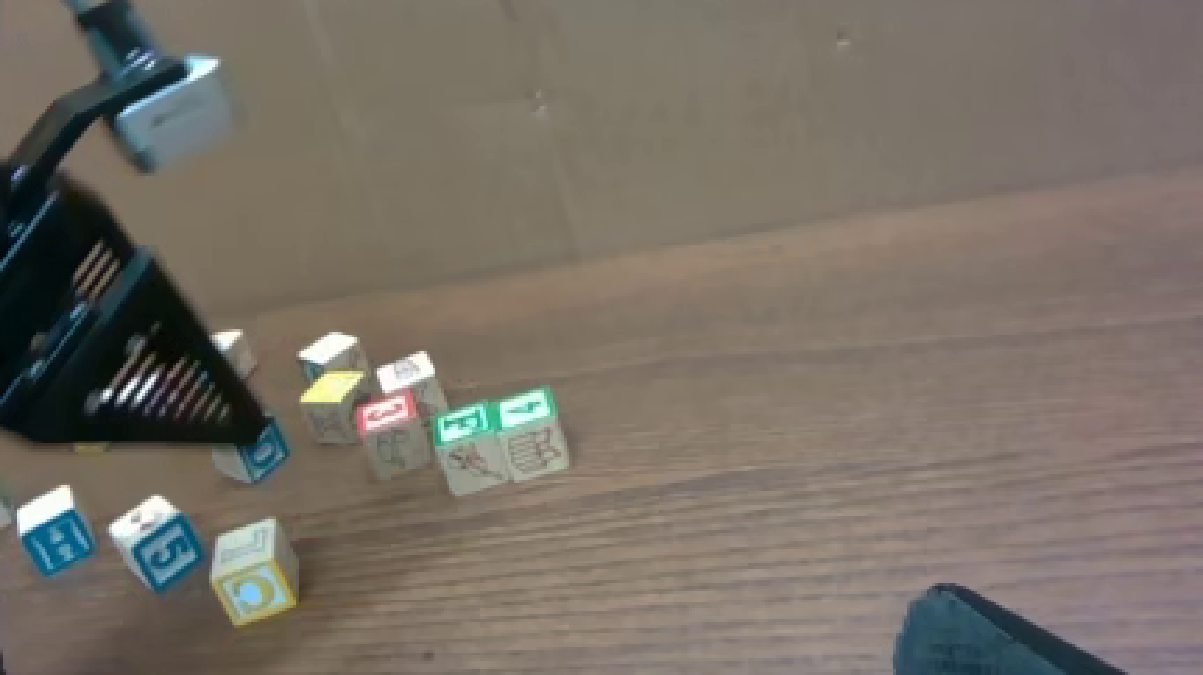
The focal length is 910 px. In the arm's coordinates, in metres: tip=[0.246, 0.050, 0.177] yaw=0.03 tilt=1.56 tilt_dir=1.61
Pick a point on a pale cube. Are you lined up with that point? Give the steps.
Pale cube: pixel (397, 439)
Where the gripper would land if lowered vertically: below the image
Error right in the image ≈ -0.095 m
Error up in the image ≈ 0.318 m
Image right, in the arm's axes = (cos(yaw), sin(yaw)) = (cos(0.03), sin(0.03)) = (1.000, 0.030)
Image up, in the arm's axes = (-sin(yaw), cos(yaw)) = (-0.030, 1.000)
Move = error right × image right + error up × image up = -0.095 × (1.000, 0.030) + 0.318 × (-0.030, 1.000) = (-0.105, 0.315) m
Goal = tip + move = (0.246, 0.050) + (-0.105, 0.315) = (0.141, 0.365) m
Length of the move = √((-0.105)² + 0.315²) = 0.332 m
Lined up (within 0.02 m)? 0.332 ≥ 0.02, so no
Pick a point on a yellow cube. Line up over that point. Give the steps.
Yellow cube: pixel (252, 553)
Where the gripper would land if lowered vertically: below the image
Error right in the image ≈ -0.151 m
Error up in the image ≈ 0.240 m
Image right, in the arm's axes = (cos(yaw), sin(yaw)) = (cos(0.03), sin(0.03)) = (1.000, 0.030)
Image up, in the arm's axes = (-sin(yaw), cos(yaw)) = (-0.030, 1.000)
Move = error right × image right + error up × image up = -0.151 × (1.000, 0.030) + 0.240 × (-0.030, 1.000) = (-0.158, 0.235) m
Goal = tip + move = (0.246, 0.050) + (-0.158, 0.235) = (0.088, 0.285) m
Length of the move = √((-0.158)² + 0.235²) = 0.283 m
Lined up before the move (within 0.02 m)? 0.283 ≥ 0.02, so no
